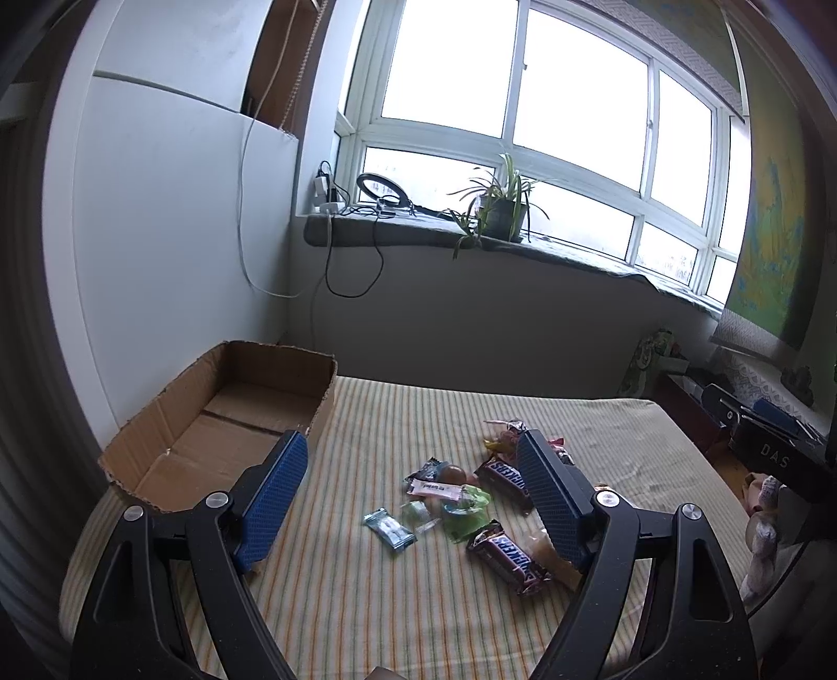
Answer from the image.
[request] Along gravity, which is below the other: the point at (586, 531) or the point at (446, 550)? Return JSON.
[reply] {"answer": "point at (446, 550)"}
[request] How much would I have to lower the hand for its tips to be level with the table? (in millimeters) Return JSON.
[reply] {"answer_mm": 166}
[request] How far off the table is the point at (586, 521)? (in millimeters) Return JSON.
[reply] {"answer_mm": 192}
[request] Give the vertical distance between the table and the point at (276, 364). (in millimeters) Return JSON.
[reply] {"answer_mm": 40}
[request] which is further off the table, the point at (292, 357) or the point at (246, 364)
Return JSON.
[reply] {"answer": "point at (292, 357)"}
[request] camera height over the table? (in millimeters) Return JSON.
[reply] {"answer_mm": 254}
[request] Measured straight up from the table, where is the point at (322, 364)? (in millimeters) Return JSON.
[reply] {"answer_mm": 53}
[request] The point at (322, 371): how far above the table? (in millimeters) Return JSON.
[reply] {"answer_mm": 44}
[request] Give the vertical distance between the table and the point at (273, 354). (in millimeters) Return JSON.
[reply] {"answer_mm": 52}
